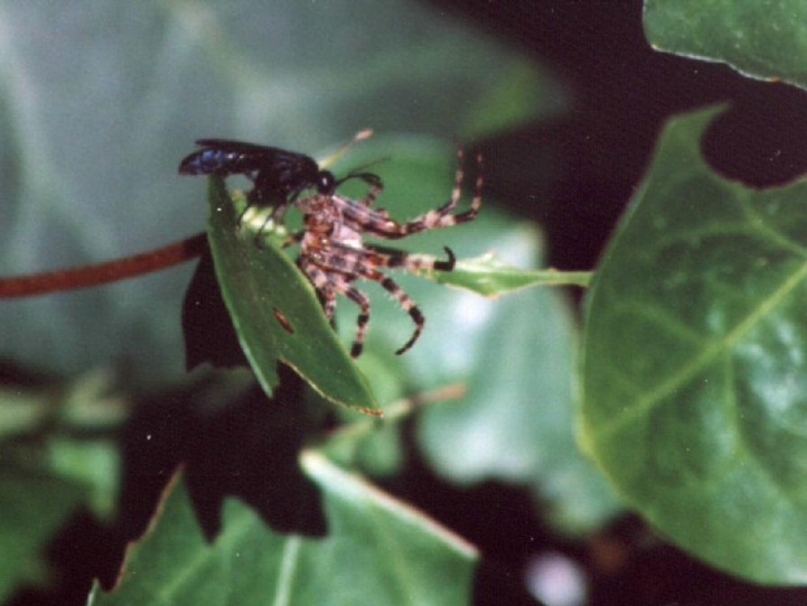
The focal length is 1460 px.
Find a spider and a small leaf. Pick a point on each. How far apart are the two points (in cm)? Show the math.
Spider: pixel (363, 259), depth: about 15.1 cm
Small leaf: pixel (279, 310), depth: about 12.9 cm
Offset in the image plane: about 0.9 cm
Depth offset = 15.1 - 12.9 = 2.2 cm
Distance = sqrt(offset in the image plane^2 + depth offset^2) = sqrt(0.9^2 + 2.2^2) = 2.4 cm
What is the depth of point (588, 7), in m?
0.19
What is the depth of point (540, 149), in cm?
21.3
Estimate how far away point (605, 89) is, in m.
0.20
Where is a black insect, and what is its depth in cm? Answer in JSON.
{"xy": [266, 171], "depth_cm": 14.6}
